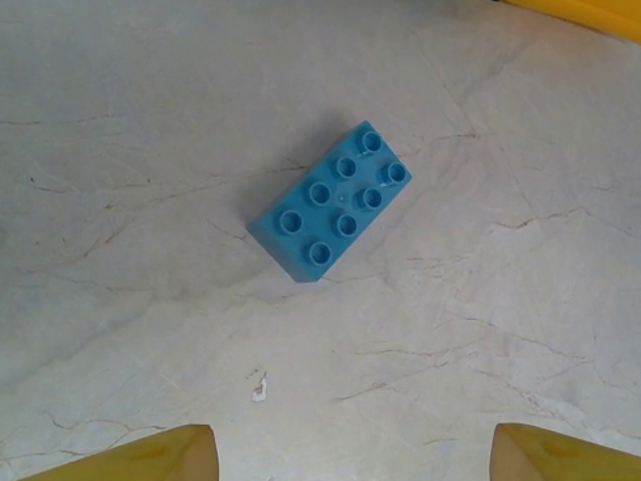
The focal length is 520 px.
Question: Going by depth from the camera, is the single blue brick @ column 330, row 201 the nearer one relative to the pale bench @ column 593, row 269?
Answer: Yep

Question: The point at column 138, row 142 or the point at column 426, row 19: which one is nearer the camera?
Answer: point at column 138, row 142

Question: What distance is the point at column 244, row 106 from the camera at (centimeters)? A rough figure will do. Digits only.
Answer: 21

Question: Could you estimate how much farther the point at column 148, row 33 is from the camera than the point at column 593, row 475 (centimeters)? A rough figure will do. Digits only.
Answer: 13

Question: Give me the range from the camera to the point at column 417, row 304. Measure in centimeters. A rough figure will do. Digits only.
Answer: 23

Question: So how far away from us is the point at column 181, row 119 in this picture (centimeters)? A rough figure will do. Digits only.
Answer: 20

